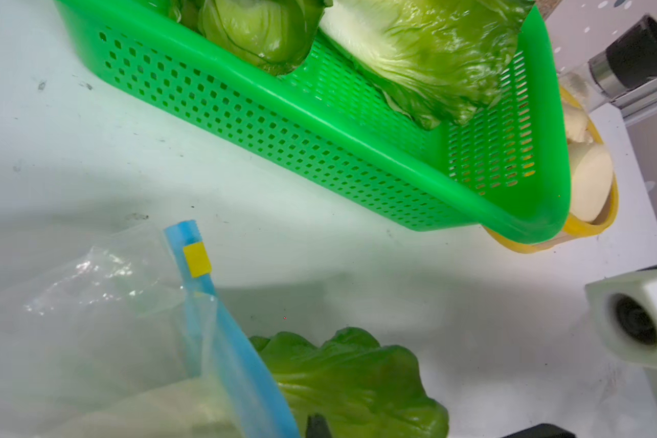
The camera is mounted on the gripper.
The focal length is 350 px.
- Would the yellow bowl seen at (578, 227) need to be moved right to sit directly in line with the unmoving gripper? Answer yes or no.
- No
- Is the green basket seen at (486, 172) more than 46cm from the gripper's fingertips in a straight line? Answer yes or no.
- No
